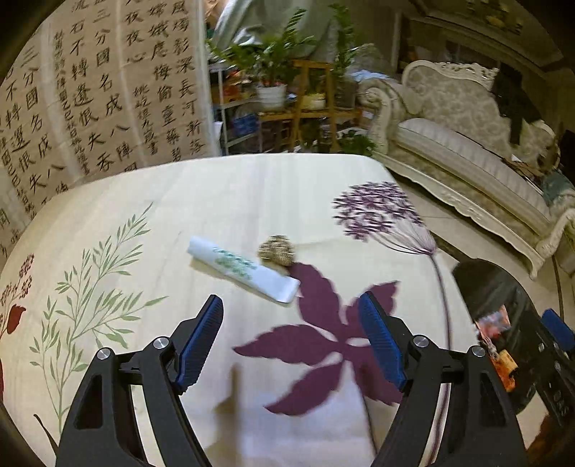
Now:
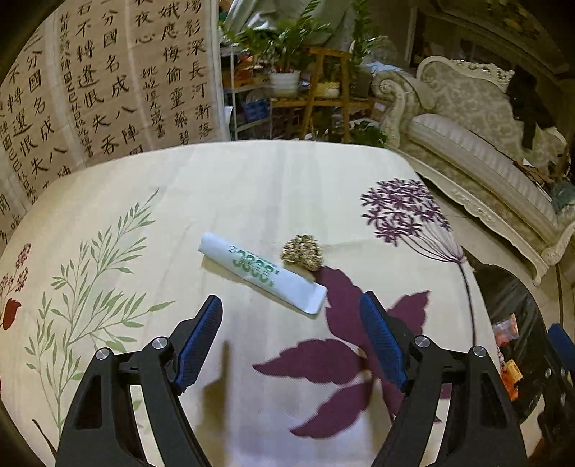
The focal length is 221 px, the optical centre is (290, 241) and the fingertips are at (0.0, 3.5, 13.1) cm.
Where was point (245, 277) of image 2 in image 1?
[227, 273]
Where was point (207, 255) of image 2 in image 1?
[195, 257]
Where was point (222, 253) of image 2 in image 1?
[207, 253]
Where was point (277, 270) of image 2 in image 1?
[254, 266]
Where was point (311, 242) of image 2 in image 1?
[283, 241]
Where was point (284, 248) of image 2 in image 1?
[260, 247]
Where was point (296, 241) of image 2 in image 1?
[270, 240]
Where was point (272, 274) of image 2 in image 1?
[249, 269]
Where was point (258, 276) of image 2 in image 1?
[238, 271]
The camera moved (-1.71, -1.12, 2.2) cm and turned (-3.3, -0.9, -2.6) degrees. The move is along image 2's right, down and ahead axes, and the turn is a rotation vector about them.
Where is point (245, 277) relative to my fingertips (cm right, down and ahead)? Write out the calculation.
Match in image 1: (227, 273)
Lens distortion: small
Corrected for the turn = (227, 273) rotated by (3.3, 0.9, 2.6) degrees = (230, 257)
Parallax in y = 257 - 277 = -20 px
Pixels from centre = 257 - 241 = 16 px
Depth = (focal length · move down - pixels from centre · move ahead) / parallax = (221 · (-1.12) - 16 · 2.2) / (-20) = (-247.52 - 35.2) / (-20) = -282.72 / (-20) = 14.1 cm
Right of the camera = (x - centre x) · depth / focal length = (245 - 290) · 14.1 / 221 = -2.9 cm
Down from the camera = (y - centre y) · depth / focal length = (277 - 241) · 14.1 / 221 = 2.3 cm
From the fingertips = (right, down, depth) - fingertips = (-2.9, 2.3, 14.1) - (0.0, 3.5, 13.1) = (-2.9, -1.2, 1.0) cm
Between the fingers? maybe
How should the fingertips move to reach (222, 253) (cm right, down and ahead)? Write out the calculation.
Match in image 1: (207, 253)
Lens distortion: small
Corrected for the turn = (207, 253) rotated by (3.3, 0.9, 2.6) degrees = (211, 237)
Parallax in y = 237 - 253 = -16 px
Pixels from centre = 237 - 241 = -4 px
Depth = (focal length · move down - pixels from centre · move ahead) / parallax = (221 · (-1.12) - (-4) · 2.2) / (-16) = (-247.52 - (-8.8)) / (-16) = -238.72 / (-16) = 14.9 cm
Right of the camera = (x - centre x) · depth / focal length = (222 - 290) · 14.9 / 221 = -4.6 cm
Down from the camera = (y - centre y) · depth / focal length = (253 - 241) · 14.9 / 221 = 0.8 cm
From the fingertips = (right, down, depth) - fingertips = (-4.6, 0.8, 14.9) - (0.0, 3.5, 13.1) = (-4.6, -2.7, 1.8) cm
Between the fingers? no
